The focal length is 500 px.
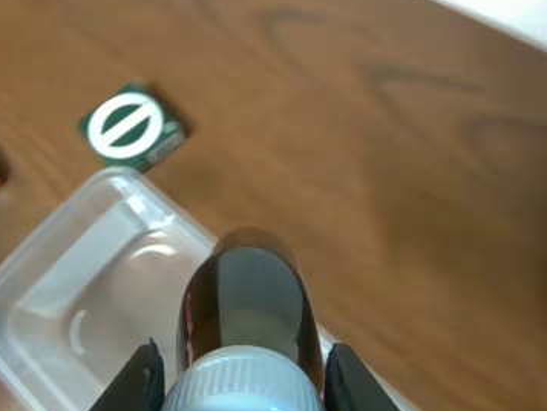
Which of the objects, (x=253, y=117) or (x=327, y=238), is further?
(x=253, y=117)

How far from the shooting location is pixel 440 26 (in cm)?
44.7

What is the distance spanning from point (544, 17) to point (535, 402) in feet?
0.974

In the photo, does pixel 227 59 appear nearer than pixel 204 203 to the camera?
No

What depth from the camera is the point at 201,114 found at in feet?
1.388

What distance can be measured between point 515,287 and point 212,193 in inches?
9.36

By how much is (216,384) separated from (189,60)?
40.5 cm

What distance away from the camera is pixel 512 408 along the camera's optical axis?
0.343m

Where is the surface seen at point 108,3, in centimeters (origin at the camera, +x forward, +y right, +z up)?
(46.5, -15.8, 19.3)

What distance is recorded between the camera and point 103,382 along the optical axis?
35.1 cm

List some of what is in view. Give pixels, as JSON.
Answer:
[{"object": "dark white-capped bottle", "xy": [250, 298]}]

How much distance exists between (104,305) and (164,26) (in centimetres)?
25.7

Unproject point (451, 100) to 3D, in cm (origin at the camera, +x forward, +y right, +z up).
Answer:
(42.2, 14.8, 8.8)

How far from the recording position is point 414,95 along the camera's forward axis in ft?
1.393

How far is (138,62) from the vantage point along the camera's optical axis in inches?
17.41

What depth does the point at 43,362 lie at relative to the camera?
33.4 centimetres

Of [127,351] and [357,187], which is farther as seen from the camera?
[357,187]

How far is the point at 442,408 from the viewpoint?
1.128ft
